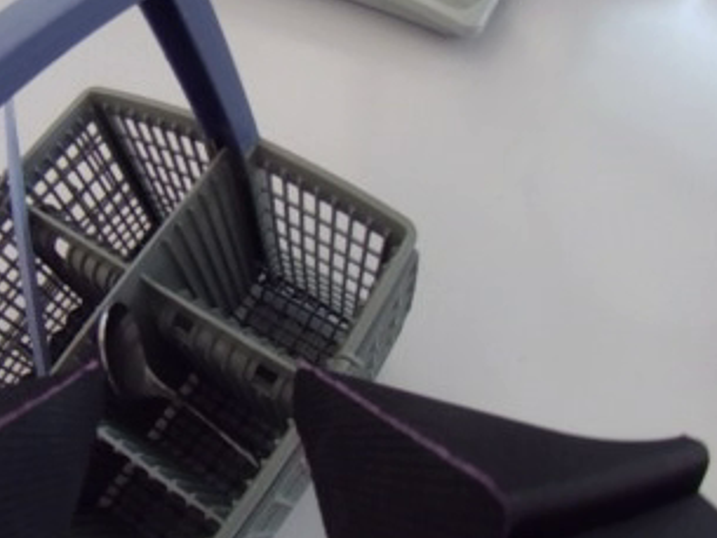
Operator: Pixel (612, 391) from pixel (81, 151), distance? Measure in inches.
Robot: ~11.8 in
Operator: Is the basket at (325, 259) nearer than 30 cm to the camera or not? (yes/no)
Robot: Yes
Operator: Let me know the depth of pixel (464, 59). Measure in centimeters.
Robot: About 37.2 cm from the camera.
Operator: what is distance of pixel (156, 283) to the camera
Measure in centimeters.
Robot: Estimated at 17.2 cm.
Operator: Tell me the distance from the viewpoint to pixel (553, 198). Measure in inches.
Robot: Close to 12.7 in.
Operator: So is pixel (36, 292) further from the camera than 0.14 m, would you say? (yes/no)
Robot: Yes
